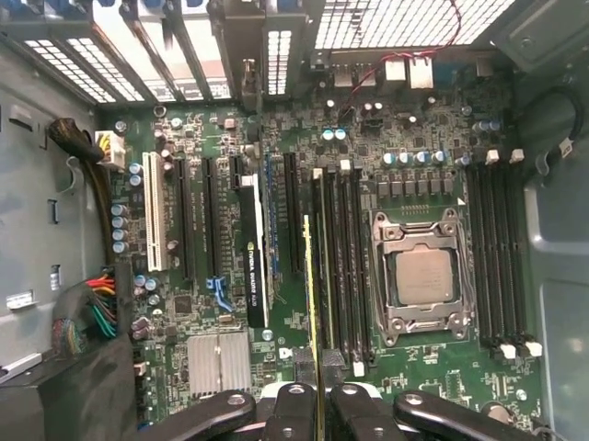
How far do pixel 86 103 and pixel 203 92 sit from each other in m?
0.082

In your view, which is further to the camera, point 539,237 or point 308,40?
point 539,237

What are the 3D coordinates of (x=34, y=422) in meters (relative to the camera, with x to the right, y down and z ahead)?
(-0.108, 0.082, 0.151)

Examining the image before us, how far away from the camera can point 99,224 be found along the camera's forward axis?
0.871 feet

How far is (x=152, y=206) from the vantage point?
0.261 meters

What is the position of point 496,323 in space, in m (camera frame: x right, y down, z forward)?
(0.158, 0.076, 0.281)

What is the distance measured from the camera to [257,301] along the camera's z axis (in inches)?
8.14

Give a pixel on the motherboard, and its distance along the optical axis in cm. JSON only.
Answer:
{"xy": [423, 175], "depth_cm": 28.6}

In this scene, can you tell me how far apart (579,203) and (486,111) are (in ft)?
0.322

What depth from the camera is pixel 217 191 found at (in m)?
0.275

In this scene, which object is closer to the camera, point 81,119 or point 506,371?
point 81,119

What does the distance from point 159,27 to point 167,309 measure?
7.38 inches

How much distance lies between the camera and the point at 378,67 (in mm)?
266

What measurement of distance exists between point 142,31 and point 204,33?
0.101 ft

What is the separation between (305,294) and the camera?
0.914ft

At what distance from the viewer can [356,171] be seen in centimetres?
26.9

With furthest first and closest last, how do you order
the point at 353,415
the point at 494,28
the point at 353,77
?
the point at 353,77 → the point at 494,28 → the point at 353,415

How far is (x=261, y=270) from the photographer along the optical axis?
0.207m
